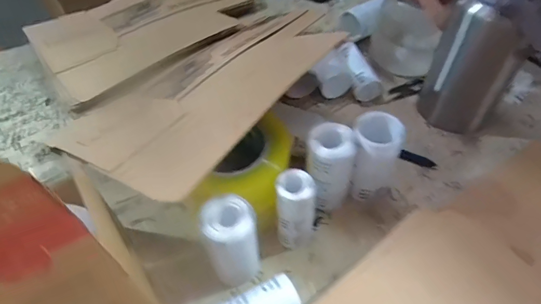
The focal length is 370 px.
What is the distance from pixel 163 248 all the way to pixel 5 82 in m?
0.475

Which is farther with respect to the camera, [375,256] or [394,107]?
[394,107]

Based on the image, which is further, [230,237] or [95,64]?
[95,64]

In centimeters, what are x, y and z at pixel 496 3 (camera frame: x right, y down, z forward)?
(22.7, -14.9, 37.3)

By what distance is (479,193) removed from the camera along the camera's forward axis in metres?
0.427

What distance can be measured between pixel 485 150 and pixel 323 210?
0.226 meters

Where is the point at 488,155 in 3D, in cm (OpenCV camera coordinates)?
(27.3, 0.5, 46.3)

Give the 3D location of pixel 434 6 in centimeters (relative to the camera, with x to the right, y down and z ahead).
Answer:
(21.1, -18.7, 47.6)

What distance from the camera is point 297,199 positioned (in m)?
0.328

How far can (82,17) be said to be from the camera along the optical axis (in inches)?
29.35

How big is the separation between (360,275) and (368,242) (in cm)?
7.9

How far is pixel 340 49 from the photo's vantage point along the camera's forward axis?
57.4 cm

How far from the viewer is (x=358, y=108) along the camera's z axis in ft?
1.717

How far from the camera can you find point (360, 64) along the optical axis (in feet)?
1.793

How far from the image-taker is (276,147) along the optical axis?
1.298ft

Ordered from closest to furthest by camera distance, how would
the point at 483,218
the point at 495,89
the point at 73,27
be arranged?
the point at 483,218
the point at 495,89
the point at 73,27

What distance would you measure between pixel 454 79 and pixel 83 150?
45.1cm

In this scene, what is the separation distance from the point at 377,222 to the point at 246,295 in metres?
0.171

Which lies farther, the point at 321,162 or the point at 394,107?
the point at 394,107

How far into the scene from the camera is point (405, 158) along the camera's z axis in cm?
47.0

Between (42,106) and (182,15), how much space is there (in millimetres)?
290

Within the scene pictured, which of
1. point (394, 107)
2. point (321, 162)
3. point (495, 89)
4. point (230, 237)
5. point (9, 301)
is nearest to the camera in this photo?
point (9, 301)

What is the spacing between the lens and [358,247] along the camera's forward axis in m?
0.397
